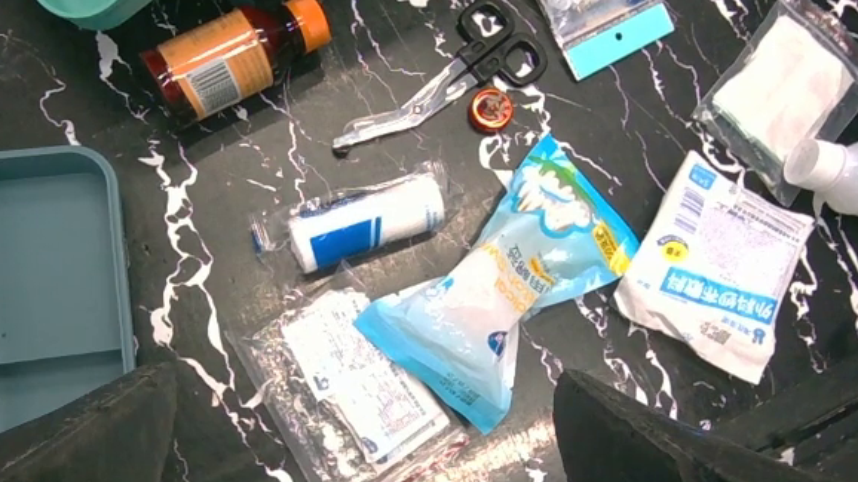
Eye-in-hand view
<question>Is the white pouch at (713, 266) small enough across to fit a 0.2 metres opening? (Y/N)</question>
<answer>Y</answer>
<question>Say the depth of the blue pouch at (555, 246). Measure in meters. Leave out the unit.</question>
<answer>0.360</answer>
